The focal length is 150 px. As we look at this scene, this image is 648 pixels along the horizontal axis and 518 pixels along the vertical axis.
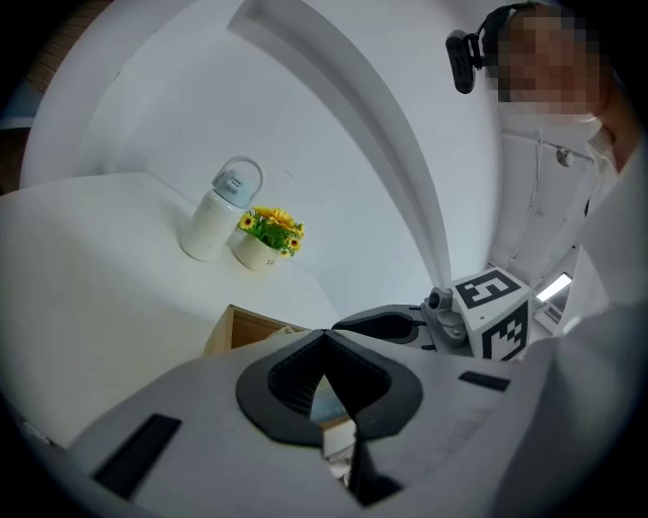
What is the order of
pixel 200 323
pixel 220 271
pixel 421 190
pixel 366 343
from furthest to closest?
pixel 421 190 → pixel 220 271 → pixel 200 323 → pixel 366 343

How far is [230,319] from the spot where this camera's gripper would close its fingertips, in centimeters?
9.2

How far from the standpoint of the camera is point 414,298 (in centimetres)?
150.1

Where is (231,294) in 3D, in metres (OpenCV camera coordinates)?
(-0.169, 0.070, 0.255)

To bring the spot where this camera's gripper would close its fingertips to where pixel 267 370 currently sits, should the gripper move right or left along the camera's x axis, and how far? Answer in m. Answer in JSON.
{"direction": "left", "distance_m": 0.031}

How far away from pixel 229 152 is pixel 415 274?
4.885 ft

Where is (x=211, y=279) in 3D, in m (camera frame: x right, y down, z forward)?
(-0.204, 0.042, 0.243)

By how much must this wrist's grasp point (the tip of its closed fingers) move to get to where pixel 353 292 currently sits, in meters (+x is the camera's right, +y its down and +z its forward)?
(0.194, 0.180, 0.860)

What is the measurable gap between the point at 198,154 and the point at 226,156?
0.092 metres

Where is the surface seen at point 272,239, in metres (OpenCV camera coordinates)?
(-0.132, -0.047, 0.394)

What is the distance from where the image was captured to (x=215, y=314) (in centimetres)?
19.6

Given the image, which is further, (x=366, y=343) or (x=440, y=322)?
(x=440, y=322)

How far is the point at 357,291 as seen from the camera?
0.986 metres

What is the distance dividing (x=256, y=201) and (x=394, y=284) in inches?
43.79

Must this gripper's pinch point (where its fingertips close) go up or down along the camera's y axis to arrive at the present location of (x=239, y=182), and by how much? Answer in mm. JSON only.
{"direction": "up", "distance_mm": 182}

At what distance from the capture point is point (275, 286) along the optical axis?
399 mm

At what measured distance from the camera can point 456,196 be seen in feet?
2.408

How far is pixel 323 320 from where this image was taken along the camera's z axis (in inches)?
17.02

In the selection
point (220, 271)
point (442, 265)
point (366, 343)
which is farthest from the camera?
point (442, 265)

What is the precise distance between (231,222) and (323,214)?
429 millimetres

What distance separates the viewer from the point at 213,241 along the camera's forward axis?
9.89 inches

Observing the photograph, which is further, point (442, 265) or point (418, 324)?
point (442, 265)

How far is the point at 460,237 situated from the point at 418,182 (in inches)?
29.52

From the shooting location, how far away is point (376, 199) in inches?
27.68

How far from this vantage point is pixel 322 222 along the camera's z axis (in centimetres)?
64.9

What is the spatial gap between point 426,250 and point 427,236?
0.149 meters

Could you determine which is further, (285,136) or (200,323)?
(285,136)
